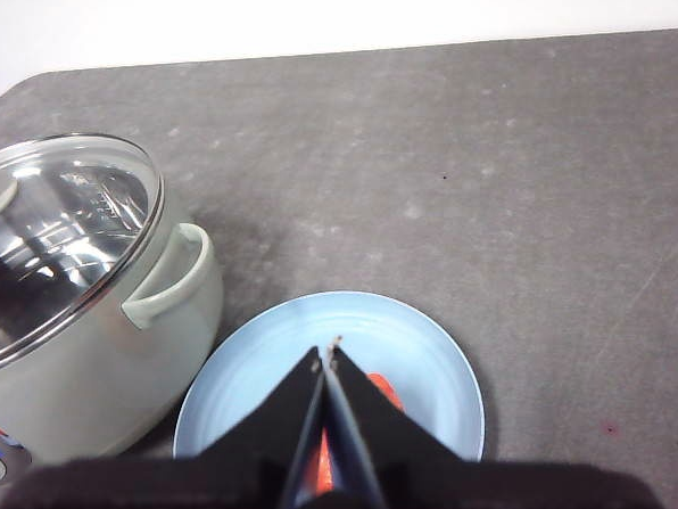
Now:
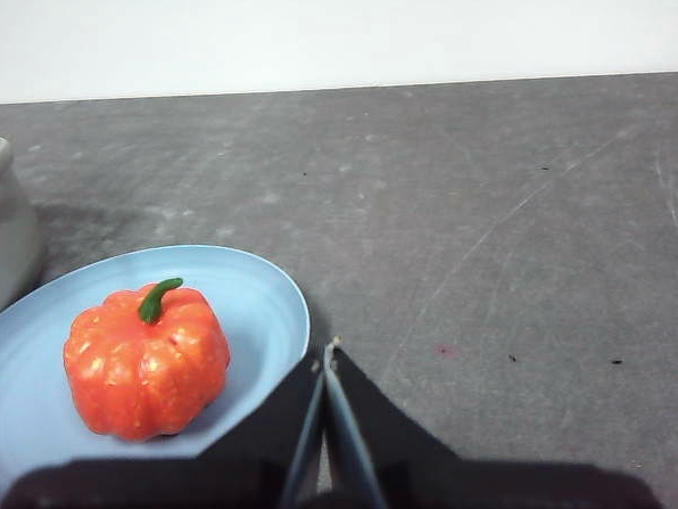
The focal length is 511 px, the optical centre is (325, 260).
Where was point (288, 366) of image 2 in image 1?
[461, 437]
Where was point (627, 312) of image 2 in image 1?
out of view
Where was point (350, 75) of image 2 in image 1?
[483, 26]
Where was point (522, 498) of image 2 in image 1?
on the gripper
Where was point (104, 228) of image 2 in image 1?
[261, 245]
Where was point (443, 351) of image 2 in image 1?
[609, 429]
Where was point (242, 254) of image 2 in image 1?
[404, 305]
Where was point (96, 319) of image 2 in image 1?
hidden
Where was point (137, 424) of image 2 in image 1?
hidden
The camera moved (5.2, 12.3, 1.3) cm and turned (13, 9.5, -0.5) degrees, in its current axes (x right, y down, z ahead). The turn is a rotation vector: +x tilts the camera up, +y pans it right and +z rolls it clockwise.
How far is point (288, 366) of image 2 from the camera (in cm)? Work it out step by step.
Match in image 1: (461, 437)
Lens distortion: small
Without the rotation = (461, 437) rotated by (-13, -9.5, 0.5) degrees = (381, 573)
Parallax in y = 573 - 366 = 207 px
Pixels from centre = 573 - 260 = 313 px
Depth = (focal length * move down - pixels from centre * move ahead) / parallax = (511 * 12.3 - 313 * 1.3) / 207 = (6285.3 - 406.9) / 207 = 5878.4 / 207 = 28.4 cm
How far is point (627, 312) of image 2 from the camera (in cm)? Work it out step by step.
Match in image 1: out of view, so can't triangulate
Estimated depth ~ 30.3 cm
